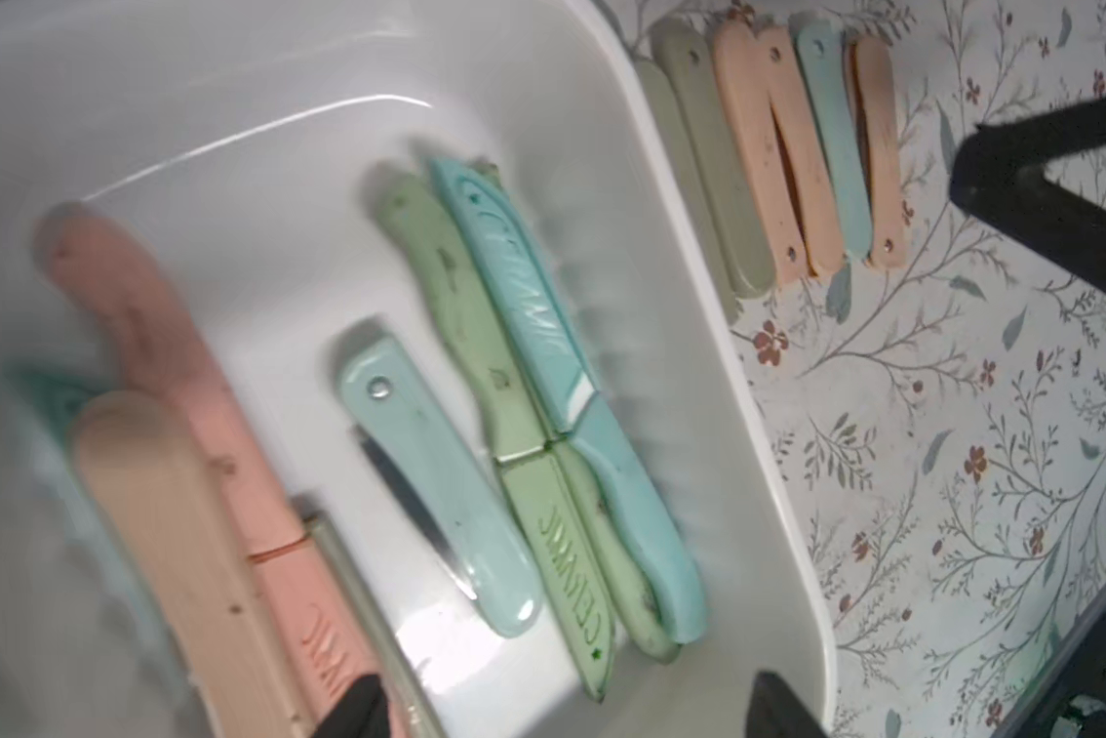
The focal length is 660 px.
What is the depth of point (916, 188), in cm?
32.2
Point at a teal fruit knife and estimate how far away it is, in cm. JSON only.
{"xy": [579, 418], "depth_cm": 20.9}
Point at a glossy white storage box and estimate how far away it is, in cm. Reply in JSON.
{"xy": [203, 88], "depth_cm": 15.1}
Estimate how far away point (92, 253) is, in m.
0.15
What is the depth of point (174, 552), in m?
0.15
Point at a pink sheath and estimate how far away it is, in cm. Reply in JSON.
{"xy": [98, 264], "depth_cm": 15.2}
